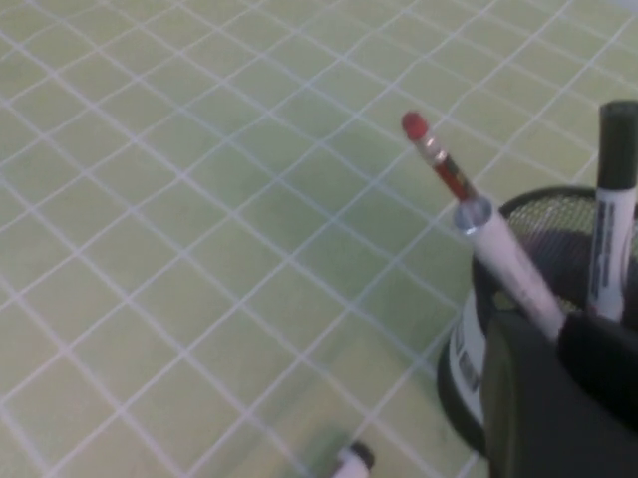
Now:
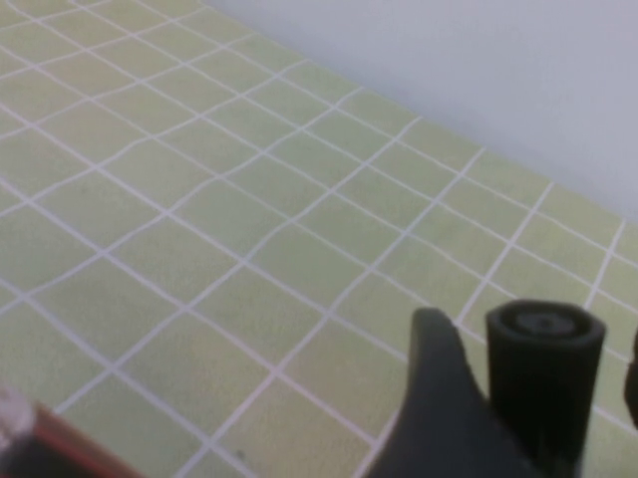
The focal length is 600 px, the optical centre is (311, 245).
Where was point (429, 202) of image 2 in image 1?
[583, 64]
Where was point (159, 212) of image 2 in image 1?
[386, 85]
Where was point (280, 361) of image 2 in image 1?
[475, 175]
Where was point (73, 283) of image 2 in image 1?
[344, 132]
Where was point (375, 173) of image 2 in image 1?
[540, 44]
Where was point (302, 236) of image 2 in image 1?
[485, 96]
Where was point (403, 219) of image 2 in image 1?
[562, 79]
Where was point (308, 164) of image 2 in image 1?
[487, 42]
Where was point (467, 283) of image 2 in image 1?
hidden
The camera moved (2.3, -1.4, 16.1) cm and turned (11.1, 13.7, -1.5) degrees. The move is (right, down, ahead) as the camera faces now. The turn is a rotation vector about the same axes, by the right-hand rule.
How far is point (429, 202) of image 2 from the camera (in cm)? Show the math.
Same point in image 1: (583, 64)
Lens distortion: small
Without the rotation = (583, 64) rotated by (-11.1, -13.7, 1.5) degrees = (420, 199)
Parallax in x = 420 − 429 = -9 px, too small to triangulate
Estimated depth ≈ 34.7 cm
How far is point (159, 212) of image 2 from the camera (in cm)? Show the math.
Same point in image 1: (386, 85)
Lens distortion: small
Without the rotation = (386, 85) rotated by (-11.1, -13.7, 1.5) degrees = (244, 206)
Parallax in x = 244 − 159 = 85 px
Pixels from centre = 244 − 311 = -67 px
Depth = (focal length × move right − pixels from centre × move ahead) ÷ parallax = (600 × 2.3 − (-67) × 16.1) ÷ 85 = (1380 − (-1078.7)) ÷ 85 = 2458.7 ÷ 85 = 28.9 cm
